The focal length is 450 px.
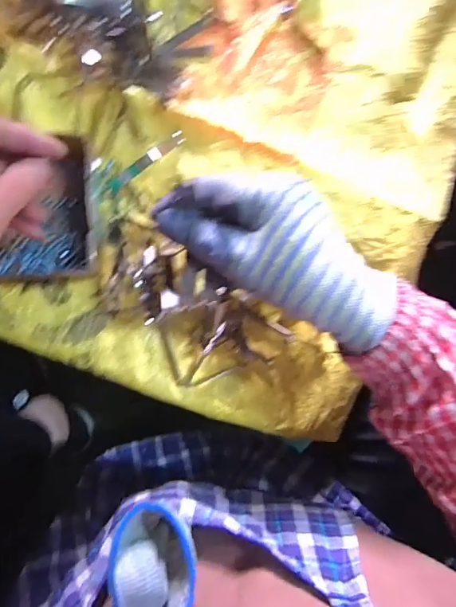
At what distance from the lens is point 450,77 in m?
0.399

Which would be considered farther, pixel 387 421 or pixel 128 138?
pixel 128 138

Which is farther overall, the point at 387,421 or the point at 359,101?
the point at 359,101

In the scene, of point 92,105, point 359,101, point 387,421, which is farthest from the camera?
point 359,101

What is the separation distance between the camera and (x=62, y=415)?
0.685 metres

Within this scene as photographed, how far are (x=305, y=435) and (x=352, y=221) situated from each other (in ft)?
0.635

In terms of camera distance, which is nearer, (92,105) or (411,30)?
(92,105)

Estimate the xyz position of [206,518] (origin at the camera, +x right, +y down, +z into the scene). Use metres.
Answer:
(-0.013, 0.136, 0.283)

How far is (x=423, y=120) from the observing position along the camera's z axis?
1.305ft

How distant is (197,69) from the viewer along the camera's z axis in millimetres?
386

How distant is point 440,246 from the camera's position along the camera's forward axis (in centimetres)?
74.3

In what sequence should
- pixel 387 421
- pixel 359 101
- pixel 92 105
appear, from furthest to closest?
1. pixel 359 101
2. pixel 92 105
3. pixel 387 421

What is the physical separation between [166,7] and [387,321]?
320mm

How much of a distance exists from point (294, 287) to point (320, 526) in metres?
0.170

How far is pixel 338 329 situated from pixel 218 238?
8.8cm

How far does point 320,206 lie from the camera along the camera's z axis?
26.5 cm

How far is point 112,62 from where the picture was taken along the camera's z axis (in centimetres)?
36.8

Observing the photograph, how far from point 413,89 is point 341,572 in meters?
0.391

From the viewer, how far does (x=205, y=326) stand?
0.388 metres

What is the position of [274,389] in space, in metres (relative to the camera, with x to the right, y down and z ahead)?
(0.041, 0.076, 0.396)

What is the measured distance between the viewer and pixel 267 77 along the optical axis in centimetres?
39.3

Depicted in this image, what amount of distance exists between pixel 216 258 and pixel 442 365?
0.474 feet

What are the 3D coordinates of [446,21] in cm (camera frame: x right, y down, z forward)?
(19.8, -25.5, 40.6)
